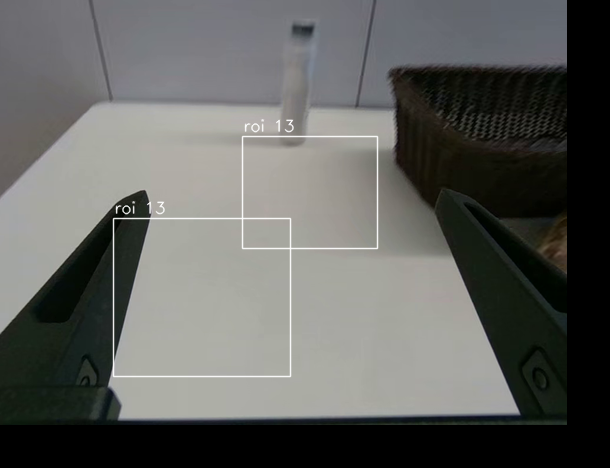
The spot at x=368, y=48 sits 0.60 m from the camera.
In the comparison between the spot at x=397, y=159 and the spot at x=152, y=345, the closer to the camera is the spot at x=152, y=345.
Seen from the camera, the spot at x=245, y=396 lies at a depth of 0.23 m.
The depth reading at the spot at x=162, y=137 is 0.52 m.
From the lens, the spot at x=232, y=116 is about 0.59 m away.
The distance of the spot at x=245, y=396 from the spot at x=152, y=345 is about 0.08 m.
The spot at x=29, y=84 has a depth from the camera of 0.59 m.
